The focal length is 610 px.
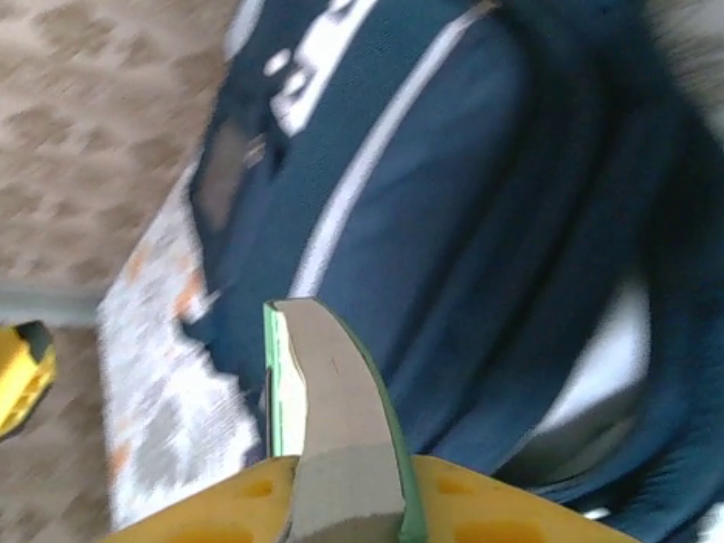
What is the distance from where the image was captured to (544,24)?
26.2cm

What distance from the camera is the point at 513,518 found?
0.07 meters

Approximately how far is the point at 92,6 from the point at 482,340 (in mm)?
506

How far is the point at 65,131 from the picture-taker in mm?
668

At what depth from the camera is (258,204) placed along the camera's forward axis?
402 millimetres

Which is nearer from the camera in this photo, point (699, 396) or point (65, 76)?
point (699, 396)

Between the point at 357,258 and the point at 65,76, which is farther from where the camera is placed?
the point at 65,76

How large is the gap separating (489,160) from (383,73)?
98 millimetres

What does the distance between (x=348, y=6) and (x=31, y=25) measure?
1.156 ft

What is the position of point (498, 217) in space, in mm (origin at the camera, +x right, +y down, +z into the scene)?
(55, -22, 247)

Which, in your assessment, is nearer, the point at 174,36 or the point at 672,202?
the point at 672,202

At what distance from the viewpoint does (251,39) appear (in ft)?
1.56

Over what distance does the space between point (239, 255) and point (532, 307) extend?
0.728ft

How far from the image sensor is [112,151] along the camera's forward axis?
71.8cm

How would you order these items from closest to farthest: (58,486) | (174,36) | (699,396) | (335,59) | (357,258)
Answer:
1. (699,396)
2. (357,258)
3. (335,59)
4. (174,36)
5. (58,486)

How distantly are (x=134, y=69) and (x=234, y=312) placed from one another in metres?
0.36

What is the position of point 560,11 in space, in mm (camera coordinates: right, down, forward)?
(88, -115, 267)

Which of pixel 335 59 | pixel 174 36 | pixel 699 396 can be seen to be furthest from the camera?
pixel 174 36

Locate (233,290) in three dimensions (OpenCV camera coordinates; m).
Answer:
(-0.087, 0.013, 0.405)

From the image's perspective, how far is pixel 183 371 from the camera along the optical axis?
67.1 centimetres

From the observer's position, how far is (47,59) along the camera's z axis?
0.58 metres

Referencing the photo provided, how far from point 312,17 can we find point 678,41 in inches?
8.98

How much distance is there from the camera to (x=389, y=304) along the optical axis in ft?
0.89
